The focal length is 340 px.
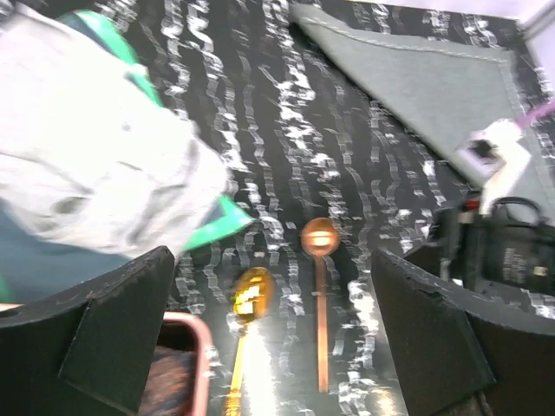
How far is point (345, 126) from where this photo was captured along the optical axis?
0.53 meters

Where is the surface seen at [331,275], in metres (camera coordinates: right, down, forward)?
(0.070, 0.085, 0.449)

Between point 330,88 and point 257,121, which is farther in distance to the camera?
point 330,88

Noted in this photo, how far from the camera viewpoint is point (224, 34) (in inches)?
20.21

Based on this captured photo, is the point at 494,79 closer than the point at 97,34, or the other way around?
the point at 97,34

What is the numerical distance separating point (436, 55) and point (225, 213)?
1.719 ft

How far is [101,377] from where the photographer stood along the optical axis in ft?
0.28

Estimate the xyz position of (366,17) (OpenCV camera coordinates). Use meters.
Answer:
(0.160, -0.354, 0.612)

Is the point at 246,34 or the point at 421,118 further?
the point at 421,118

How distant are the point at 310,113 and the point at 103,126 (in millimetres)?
287

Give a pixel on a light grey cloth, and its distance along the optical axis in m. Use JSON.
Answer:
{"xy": [87, 172], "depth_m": 0.355}

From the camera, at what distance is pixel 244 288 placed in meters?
0.39

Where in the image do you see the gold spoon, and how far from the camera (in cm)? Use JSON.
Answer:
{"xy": [251, 297], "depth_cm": 38.6}

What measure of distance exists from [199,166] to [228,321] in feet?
0.60

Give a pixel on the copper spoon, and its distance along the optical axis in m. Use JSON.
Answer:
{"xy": [320, 261], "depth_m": 0.450}

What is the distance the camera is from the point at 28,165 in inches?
13.07

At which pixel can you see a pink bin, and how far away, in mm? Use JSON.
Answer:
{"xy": [198, 347], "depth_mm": 314}

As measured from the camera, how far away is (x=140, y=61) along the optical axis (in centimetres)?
46.1

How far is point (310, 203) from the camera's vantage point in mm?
471

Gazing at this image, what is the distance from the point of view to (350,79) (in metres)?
0.56

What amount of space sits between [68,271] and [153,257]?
10.15 inches
